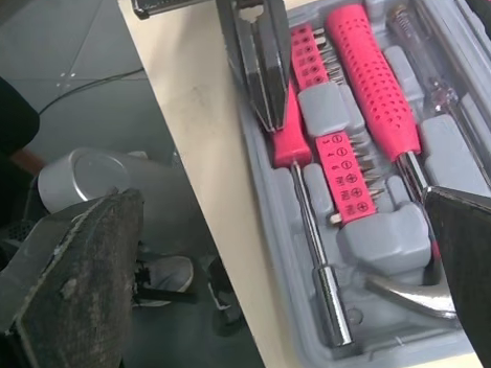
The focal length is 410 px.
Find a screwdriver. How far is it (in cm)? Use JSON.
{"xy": [291, 148], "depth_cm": 20.2}
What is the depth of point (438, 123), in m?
0.196
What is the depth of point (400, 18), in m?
0.231
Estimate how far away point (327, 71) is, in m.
0.227
